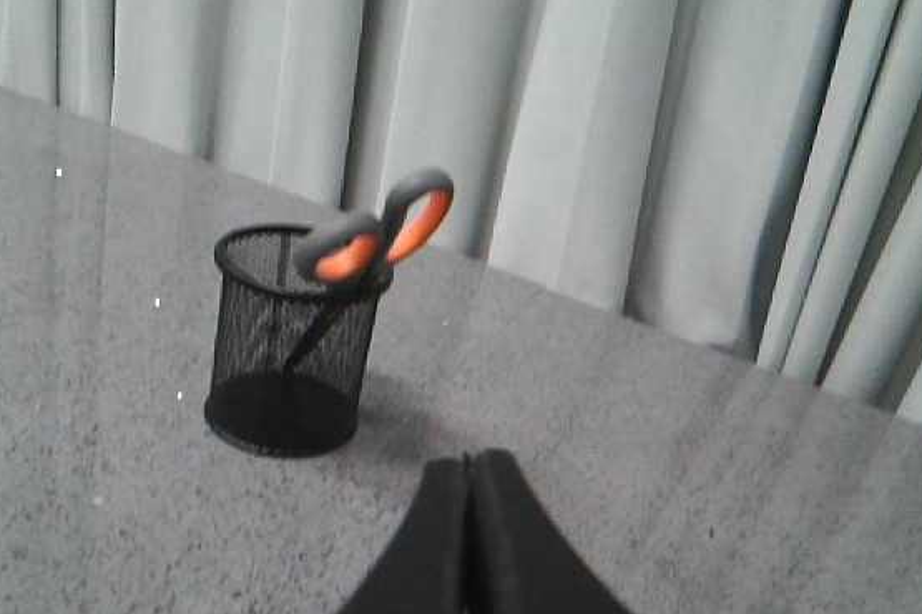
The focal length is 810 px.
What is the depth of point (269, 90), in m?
0.78
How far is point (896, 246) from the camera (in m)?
0.62
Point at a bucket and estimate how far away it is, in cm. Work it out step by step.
Position in the image: (293, 342)
Edge pixels: (216, 336), (368, 346)
Apparent span = √((368 - 216)² + (346 - 336)²) = 152 px
Actual span ≈ 7.5 cm
Distance = focal length · actual span / apparent span = 810 · 7.5 / 152 = 40.0 cm
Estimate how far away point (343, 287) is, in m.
0.38
